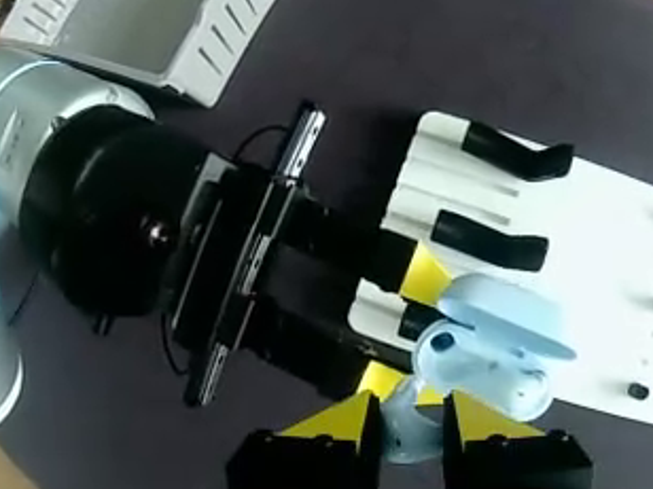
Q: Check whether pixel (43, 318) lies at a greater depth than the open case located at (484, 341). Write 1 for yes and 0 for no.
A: 1
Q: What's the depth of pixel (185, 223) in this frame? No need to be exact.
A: I'd estimate 16 cm.
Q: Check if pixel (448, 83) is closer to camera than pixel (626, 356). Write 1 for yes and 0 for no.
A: 0
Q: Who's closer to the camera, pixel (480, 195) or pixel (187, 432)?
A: That would be pixel (480, 195).
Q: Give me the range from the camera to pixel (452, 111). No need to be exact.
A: It's roughly 30 cm from the lens.
